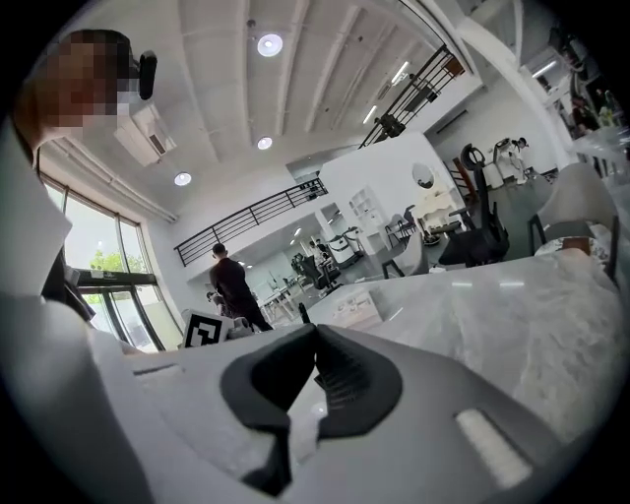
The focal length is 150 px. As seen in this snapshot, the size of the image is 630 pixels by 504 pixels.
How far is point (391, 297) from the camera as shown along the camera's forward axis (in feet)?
1.777

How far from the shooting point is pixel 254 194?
5314 millimetres

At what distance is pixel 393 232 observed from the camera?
3.819 metres

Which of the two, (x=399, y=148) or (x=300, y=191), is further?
(x=300, y=191)

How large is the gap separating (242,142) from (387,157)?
563.0cm

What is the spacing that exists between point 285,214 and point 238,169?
2834 millimetres

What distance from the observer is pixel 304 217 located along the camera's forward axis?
5639 millimetres

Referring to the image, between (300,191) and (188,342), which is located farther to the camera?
(300,191)

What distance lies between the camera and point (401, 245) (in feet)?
11.880

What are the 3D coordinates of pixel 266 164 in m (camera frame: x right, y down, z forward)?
(-2.084, -3.652, 5.568)

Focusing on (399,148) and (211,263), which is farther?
(211,263)

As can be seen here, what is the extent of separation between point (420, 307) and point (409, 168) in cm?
366.1

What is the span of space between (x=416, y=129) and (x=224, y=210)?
6.842 metres

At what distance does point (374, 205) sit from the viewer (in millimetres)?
4090

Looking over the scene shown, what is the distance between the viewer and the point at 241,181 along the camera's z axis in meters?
5.242

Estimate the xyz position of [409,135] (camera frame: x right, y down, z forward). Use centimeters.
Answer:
(202.2, -249.2, 237.4)

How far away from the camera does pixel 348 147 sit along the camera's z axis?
266.93 inches
